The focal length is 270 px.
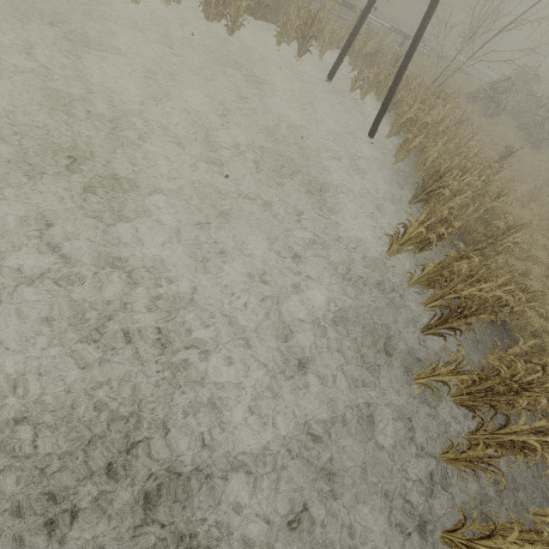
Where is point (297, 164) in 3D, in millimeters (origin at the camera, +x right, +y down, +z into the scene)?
(684, -3316, 8258)

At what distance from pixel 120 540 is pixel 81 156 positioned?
639 cm

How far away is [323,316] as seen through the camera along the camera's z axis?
5.75m

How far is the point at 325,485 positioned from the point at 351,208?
6.61 m

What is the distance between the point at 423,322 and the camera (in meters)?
6.74

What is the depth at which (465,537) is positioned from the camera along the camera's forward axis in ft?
13.3

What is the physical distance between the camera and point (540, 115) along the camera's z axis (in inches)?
735

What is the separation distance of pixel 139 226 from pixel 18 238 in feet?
5.81

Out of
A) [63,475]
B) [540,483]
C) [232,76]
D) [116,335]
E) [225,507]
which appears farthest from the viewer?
[232,76]

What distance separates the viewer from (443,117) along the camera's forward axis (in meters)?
10.3

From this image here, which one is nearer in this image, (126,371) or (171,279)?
(126,371)

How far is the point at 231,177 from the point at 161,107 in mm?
2823

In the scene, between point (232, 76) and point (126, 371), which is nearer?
point (126, 371)

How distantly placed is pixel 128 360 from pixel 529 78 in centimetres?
3283

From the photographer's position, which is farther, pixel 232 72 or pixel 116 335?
pixel 232 72

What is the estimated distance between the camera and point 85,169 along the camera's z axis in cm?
550

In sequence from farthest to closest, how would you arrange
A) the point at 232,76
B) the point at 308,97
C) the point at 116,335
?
the point at 308,97 > the point at 232,76 > the point at 116,335

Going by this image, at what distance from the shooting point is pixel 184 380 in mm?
4207

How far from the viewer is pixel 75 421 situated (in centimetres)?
351

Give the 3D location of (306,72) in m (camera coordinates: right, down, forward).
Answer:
(1.41, -8.84, 12.01)

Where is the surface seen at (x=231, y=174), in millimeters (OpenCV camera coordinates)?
(-1100, -2537, 6969)

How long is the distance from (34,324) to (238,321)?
297cm

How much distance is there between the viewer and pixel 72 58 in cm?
700
